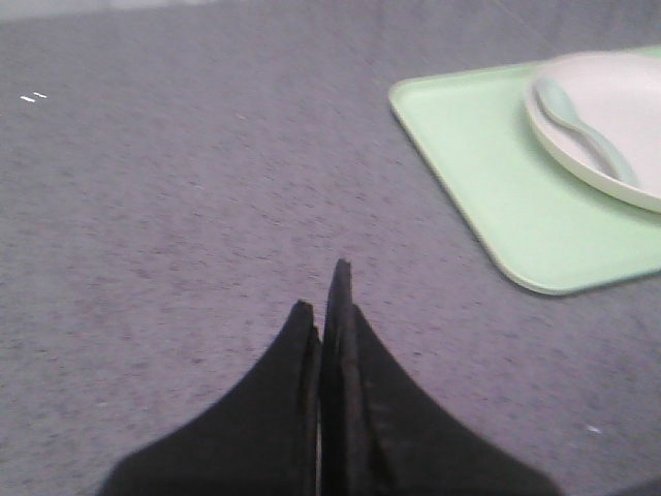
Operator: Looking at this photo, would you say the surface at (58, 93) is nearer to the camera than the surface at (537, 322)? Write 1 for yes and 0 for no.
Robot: 0
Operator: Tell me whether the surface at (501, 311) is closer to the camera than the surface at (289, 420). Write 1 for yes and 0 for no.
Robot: 0
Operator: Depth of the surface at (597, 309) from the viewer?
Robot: 33.8 centimeters.
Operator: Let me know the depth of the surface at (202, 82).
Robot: 52.2 centimeters.
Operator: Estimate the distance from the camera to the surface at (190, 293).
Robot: 33.9 centimeters.
